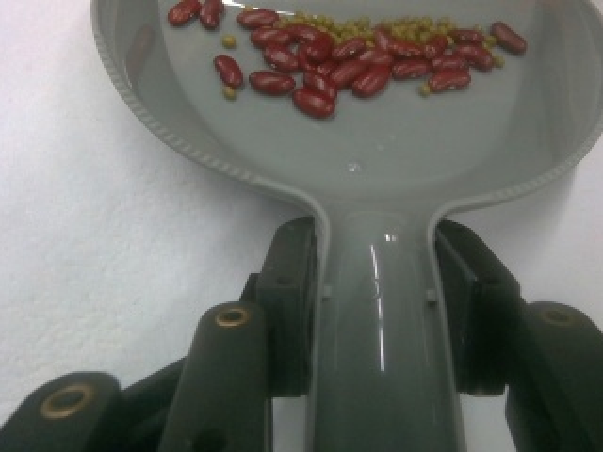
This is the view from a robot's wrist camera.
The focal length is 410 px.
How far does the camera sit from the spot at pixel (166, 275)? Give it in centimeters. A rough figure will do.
13 centimeters.
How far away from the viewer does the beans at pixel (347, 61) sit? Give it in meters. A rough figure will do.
0.17 meters.
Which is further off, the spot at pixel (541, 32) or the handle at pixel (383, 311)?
The spot at pixel (541, 32).
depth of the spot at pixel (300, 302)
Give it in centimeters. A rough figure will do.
8 centimeters.
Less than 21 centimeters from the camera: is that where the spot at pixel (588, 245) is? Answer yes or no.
Yes.
